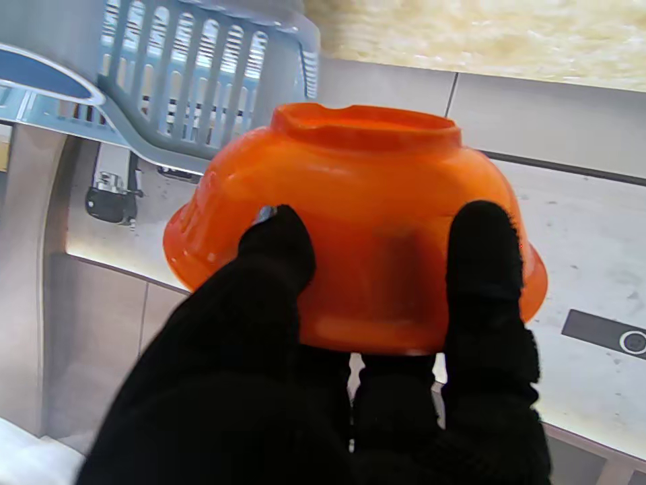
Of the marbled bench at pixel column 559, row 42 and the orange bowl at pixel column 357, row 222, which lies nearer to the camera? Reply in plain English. Looking at the marbled bench at pixel column 559, row 42 and the orange bowl at pixel column 357, row 222, what sits nearer the lens is the orange bowl.
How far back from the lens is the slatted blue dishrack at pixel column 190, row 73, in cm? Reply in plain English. The range from the camera to the slatted blue dishrack at pixel column 190, row 73 is 30.5 cm.
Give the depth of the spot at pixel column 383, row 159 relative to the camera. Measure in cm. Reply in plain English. In camera coordinates, the spot at pixel column 383, row 159 has a depth of 13.3 cm.
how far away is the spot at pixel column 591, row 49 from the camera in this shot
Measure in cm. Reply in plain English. The estimated depth of the spot at pixel column 591, row 49 from the camera is 34.4 cm.
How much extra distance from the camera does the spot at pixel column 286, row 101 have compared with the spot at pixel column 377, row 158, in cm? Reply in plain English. The distance from the camera to the spot at pixel column 286, row 101 minus the distance to the spot at pixel column 377, row 158 comes out to 19.2 cm.
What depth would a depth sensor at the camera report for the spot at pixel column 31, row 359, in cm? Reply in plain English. The spot at pixel column 31, row 359 sits 81.2 cm from the camera.
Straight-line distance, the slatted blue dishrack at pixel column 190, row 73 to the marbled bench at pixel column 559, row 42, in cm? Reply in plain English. Between the slatted blue dishrack at pixel column 190, row 73 and the marbled bench at pixel column 559, row 42, the distance is 33.9 cm.
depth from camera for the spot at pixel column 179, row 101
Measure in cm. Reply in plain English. Judging by eye, the spot at pixel column 179, row 101 is 30.6 cm from the camera.
